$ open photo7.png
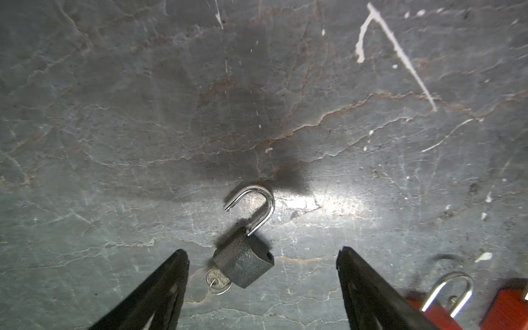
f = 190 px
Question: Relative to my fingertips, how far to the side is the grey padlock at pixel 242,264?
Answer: left by 1.3 centimeters

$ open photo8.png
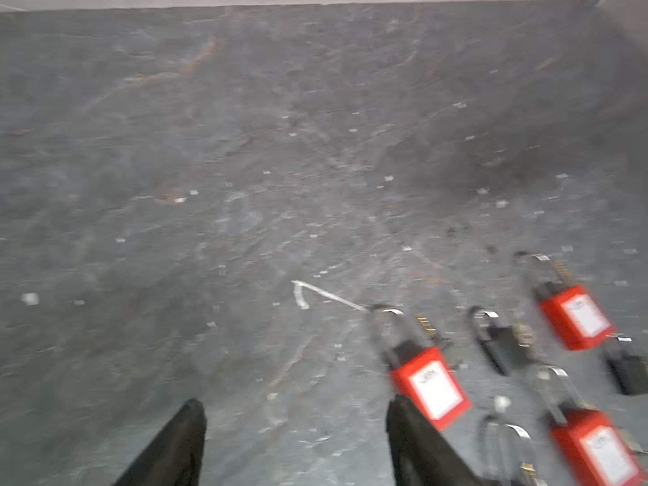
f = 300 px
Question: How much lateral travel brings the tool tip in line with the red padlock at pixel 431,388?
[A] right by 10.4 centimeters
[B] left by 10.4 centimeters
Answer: [A] right by 10.4 centimeters

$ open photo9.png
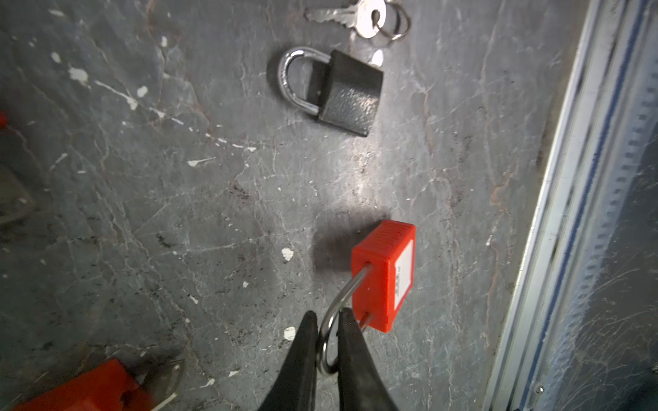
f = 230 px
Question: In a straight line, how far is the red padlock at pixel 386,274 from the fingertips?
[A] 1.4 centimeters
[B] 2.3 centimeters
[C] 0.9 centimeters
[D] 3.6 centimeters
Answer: [D] 3.6 centimeters

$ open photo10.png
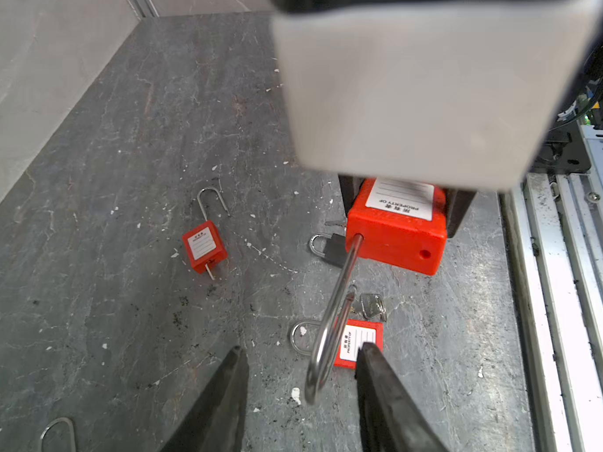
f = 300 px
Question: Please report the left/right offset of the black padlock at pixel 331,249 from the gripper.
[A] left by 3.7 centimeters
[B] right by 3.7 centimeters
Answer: [B] right by 3.7 centimeters

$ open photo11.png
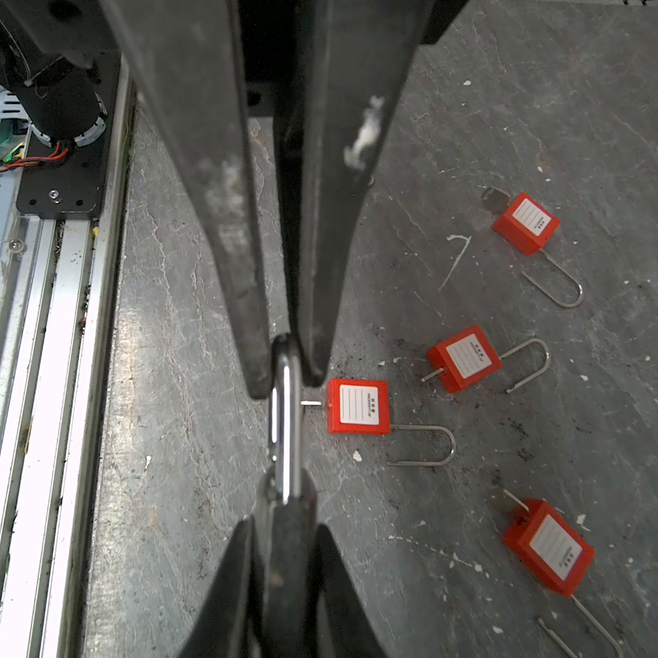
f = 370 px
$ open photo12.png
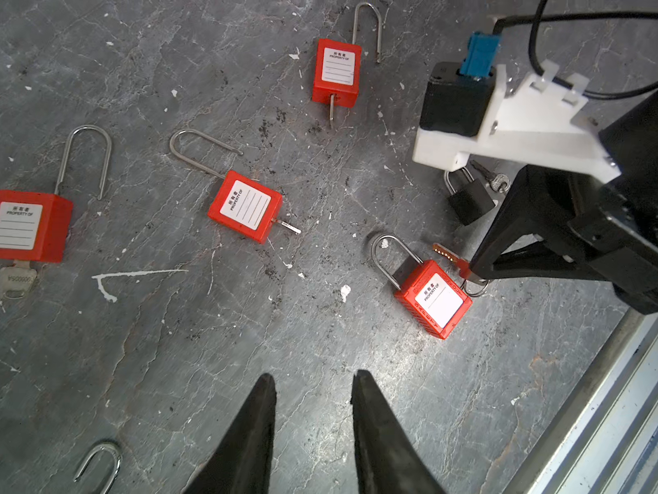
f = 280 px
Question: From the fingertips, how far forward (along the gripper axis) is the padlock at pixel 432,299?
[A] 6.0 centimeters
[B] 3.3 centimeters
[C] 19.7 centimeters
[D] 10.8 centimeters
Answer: [D] 10.8 centimeters

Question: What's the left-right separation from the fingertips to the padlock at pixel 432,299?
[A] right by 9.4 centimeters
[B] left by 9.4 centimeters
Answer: [A] right by 9.4 centimeters

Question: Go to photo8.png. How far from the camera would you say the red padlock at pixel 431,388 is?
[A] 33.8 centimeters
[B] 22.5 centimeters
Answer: [B] 22.5 centimeters

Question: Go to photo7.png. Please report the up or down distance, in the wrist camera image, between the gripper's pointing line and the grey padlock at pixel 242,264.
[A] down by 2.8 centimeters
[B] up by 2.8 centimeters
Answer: [A] down by 2.8 centimeters

